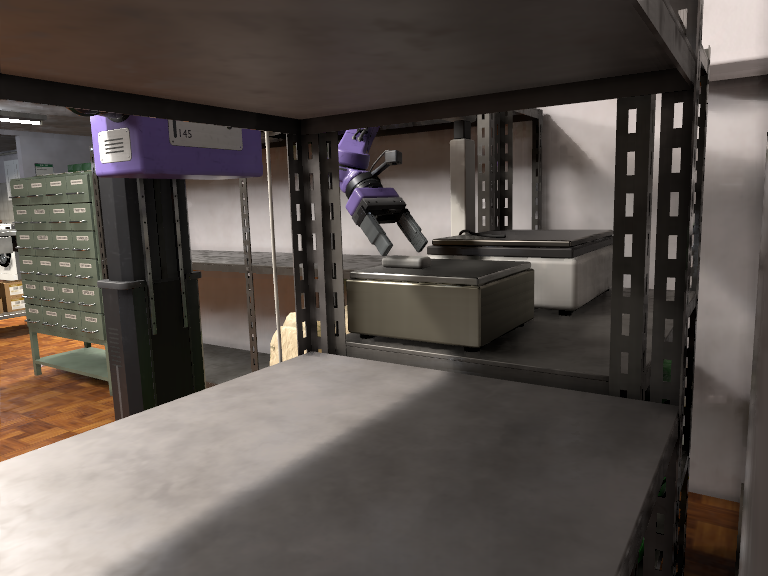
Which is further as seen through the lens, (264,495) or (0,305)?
(0,305)

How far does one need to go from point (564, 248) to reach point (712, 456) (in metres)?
1.238

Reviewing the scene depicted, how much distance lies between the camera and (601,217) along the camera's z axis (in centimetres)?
197.5

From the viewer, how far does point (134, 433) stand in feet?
2.165

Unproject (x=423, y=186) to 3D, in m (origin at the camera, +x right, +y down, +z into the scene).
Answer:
(0.160, -0.411, 2.332)

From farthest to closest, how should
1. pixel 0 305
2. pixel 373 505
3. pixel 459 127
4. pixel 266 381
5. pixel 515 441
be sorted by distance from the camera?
pixel 0 305, pixel 459 127, pixel 266 381, pixel 515 441, pixel 373 505

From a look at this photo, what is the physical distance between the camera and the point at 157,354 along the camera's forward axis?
139.5 cm

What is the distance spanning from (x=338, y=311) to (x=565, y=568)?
63.7 cm

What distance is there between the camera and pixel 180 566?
412 millimetres

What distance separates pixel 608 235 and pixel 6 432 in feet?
8.960

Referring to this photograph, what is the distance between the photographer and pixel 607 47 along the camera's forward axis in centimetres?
54.5

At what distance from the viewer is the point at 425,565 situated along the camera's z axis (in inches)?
15.94

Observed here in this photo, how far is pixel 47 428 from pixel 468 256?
2.396 metres

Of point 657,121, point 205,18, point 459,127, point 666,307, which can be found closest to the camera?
point 205,18

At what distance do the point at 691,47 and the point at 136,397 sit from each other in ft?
4.241

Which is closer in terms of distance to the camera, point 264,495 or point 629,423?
point 264,495

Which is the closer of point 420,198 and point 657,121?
point 657,121

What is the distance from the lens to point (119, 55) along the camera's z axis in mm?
521

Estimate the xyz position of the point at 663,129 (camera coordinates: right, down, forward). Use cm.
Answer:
(32.2, -18.3, 66.4)

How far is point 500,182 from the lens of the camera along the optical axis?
161.1 centimetres

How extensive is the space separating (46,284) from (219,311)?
1.090m

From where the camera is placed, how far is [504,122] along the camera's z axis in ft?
5.187

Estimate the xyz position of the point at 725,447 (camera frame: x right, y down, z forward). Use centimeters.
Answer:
(110.7, 51.7, 186.6)
